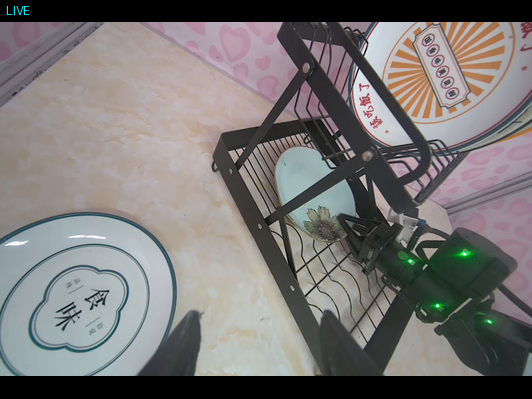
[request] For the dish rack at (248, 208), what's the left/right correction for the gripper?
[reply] Left: 1.2 centimetres.
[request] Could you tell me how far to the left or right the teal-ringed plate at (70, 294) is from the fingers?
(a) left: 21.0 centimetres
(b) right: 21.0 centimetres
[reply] (a)
